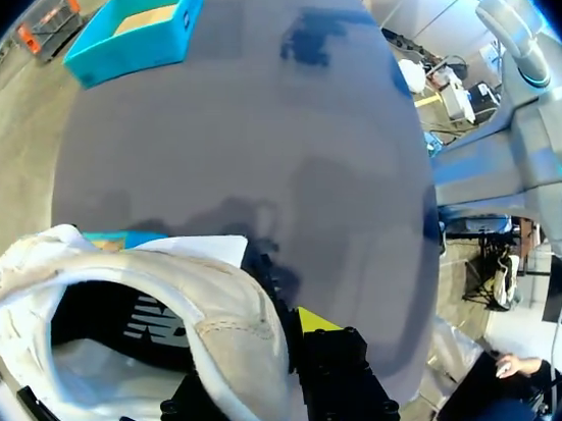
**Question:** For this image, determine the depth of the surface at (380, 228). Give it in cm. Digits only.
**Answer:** 42.6

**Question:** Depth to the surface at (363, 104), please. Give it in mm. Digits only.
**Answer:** 460

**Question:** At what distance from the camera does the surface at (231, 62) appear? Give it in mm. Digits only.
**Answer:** 409

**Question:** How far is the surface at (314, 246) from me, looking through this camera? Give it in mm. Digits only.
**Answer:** 393

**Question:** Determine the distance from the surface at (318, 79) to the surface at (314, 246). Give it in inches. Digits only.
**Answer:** 15.3

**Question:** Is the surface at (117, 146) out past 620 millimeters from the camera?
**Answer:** No.

